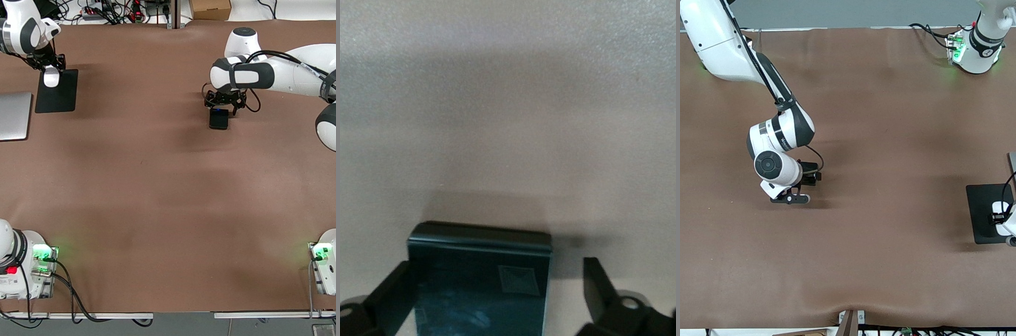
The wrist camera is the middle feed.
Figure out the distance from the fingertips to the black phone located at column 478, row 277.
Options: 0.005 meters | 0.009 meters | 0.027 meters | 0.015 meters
0.027 meters
